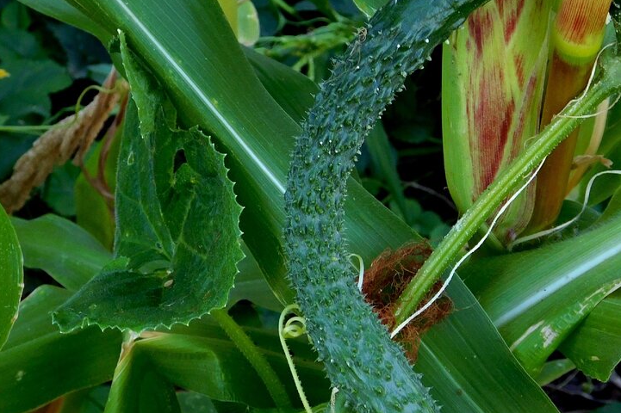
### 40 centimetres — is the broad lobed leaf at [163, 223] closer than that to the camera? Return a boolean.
false

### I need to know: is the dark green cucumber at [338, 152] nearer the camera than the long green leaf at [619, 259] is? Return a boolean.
true

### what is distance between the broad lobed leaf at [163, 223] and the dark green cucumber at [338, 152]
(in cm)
13.8

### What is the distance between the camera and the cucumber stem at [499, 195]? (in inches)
27.3

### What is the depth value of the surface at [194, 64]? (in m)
0.771

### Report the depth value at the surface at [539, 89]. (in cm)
77.7

